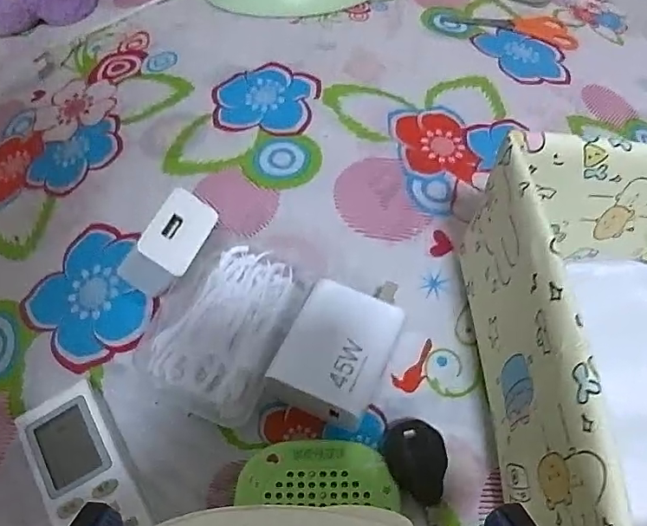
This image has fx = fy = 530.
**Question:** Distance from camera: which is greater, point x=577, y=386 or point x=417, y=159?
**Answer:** Point x=417, y=159

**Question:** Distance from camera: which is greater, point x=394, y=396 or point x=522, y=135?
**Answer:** Point x=394, y=396

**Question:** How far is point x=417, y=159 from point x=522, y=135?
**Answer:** Approx. 12.5 cm

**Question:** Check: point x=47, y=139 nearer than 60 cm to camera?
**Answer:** Yes

